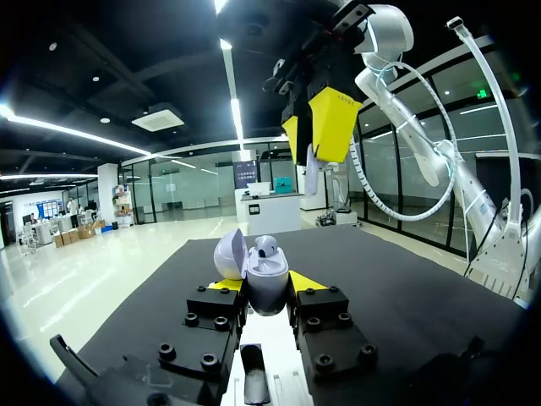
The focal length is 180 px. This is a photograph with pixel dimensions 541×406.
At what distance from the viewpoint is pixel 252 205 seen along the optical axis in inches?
98.46

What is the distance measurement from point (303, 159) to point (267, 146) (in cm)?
516.5

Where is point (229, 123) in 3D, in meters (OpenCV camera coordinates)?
(-1.105, -2.076, 4.083)

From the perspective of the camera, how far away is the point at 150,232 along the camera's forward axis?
3577mm

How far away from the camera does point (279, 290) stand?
0.10m

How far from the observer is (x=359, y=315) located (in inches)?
7.70

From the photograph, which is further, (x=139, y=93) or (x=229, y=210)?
(x=229, y=210)

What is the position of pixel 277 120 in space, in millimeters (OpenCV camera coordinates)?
(115, -2185, 4195)

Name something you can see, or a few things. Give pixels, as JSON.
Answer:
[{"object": "small pale earbud", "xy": [311, 174]}]

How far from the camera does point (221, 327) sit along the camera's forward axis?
0.198 feet

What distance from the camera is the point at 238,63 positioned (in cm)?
196.1

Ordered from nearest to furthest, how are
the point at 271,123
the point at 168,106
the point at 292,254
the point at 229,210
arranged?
the point at 292,254
the point at 168,106
the point at 271,123
the point at 229,210

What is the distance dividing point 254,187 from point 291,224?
89.6 centimetres

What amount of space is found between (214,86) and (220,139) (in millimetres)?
2483

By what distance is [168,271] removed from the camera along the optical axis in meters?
0.39

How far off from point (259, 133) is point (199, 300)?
514.7 cm

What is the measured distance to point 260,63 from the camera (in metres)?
2.00

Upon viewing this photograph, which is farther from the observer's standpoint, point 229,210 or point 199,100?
point 229,210
